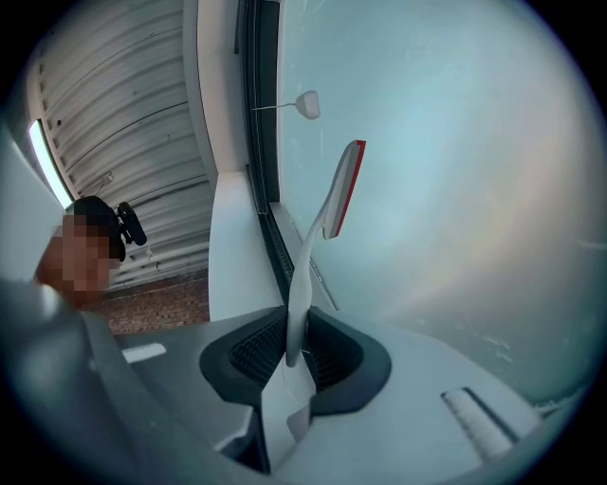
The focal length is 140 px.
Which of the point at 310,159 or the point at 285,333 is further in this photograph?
the point at 310,159

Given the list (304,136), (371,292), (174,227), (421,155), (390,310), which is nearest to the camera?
(421,155)

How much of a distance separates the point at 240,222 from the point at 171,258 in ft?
4.453

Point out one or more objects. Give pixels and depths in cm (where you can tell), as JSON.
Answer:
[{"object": "squeegee", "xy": [334, 208], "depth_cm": 11.3}, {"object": "glass", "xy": [455, 170]}]

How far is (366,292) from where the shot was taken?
0.676 ft

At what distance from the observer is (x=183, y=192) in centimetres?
119.4

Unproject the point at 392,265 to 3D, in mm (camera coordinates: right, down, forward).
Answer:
(101, 33, 148)

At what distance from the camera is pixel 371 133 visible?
0.124 m

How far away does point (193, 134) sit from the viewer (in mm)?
885

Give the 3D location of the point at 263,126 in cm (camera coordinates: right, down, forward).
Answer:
(-13.5, -36.3, 39.1)

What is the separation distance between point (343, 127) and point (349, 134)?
1.7 centimetres

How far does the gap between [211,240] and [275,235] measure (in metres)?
0.309

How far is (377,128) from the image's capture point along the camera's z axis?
0.379 feet

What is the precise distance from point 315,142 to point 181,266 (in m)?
1.955

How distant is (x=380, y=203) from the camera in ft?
0.473

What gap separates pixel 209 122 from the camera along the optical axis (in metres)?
0.740

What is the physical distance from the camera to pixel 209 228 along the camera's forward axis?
1.607m

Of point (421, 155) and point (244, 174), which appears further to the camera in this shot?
point (244, 174)
